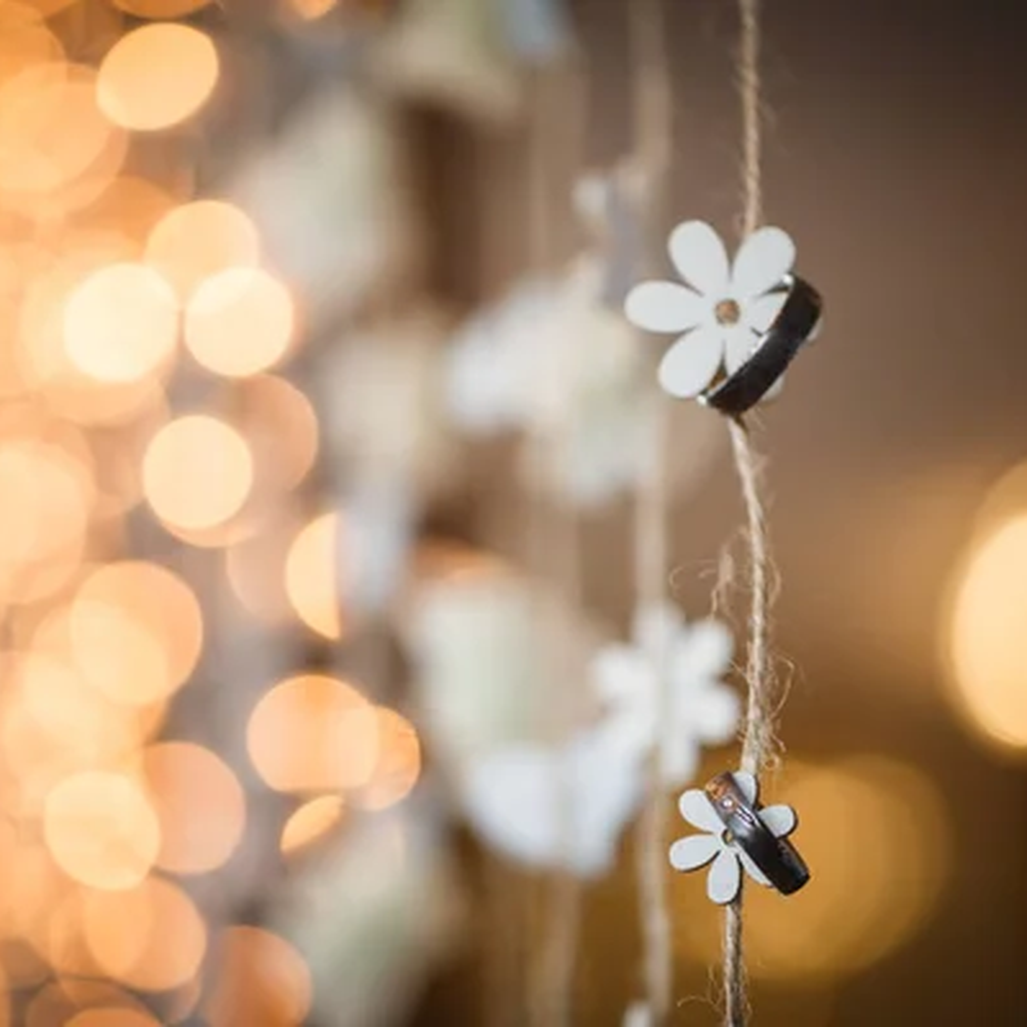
(1) Is the white paper flower @ (668, 689) at less than 700 mm from the camera? Reply YES or NO.
Solution: YES.
(2) ok so the surface at (132, 797) and the dark wedding ring @ (771, 353), which one is further away from the camera in this shot
Reply in plain English.
Solution: The farther one is the surface at (132, 797).
(3) How far back from the lens is the surface at (501, 810) in millimetres? Reply in plain English.
Solution: Roughly 418 mm.
(4) Which is closer to the camera if you compare the surface at (653, 666) and the surface at (440, 406)? Reply in plain English.
Solution: The surface at (653, 666) is closest.
(5) Taking depth into account, what's the distance between the surface at (653, 666) and the dark wedding ring @ (771, 353) in millimetres? Reply in plain English.
Solution: Approximately 63 mm.
(6) Straight-line distance, the surface at (440, 406) to the surface at (132, 797) in millimetres? Reply in plain English.
Solution: That's roughly 124 mm.
